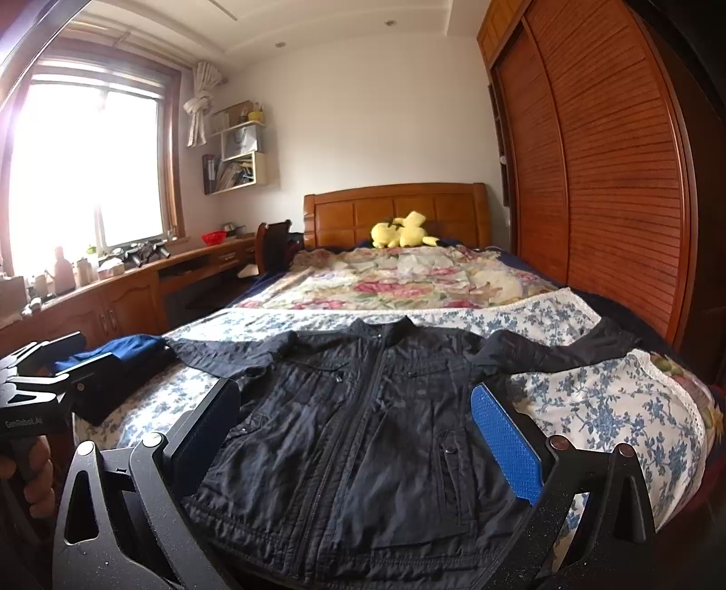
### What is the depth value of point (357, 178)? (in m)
~2.061m

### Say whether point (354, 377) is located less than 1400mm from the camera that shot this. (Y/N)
Y

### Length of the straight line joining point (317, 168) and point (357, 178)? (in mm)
~345mm

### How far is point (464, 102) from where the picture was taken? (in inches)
~66.6in

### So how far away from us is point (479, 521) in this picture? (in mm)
~203mm

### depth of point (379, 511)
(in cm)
~24.0cm

